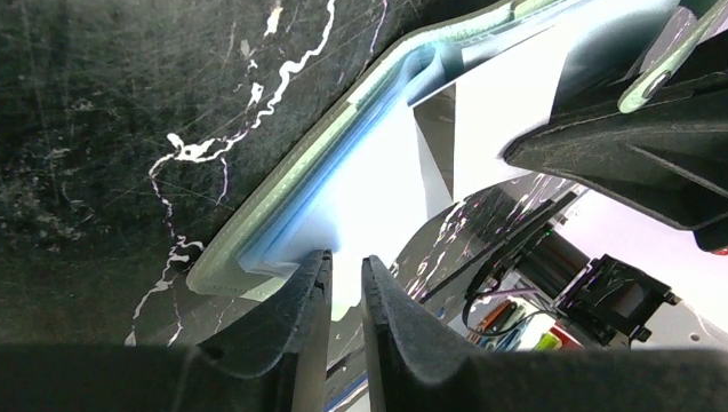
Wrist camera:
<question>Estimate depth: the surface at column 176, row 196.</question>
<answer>9.6 centimeters</answer>
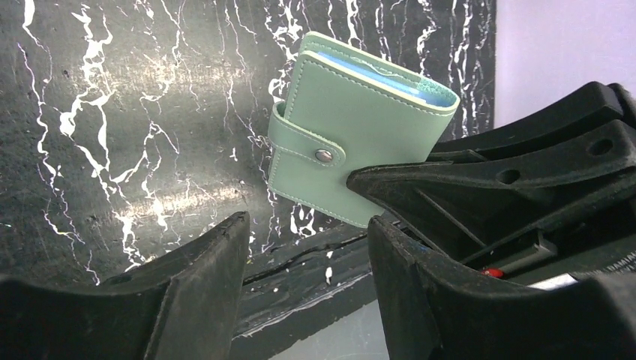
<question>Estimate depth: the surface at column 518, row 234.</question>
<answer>15.3 centimeters</answer>
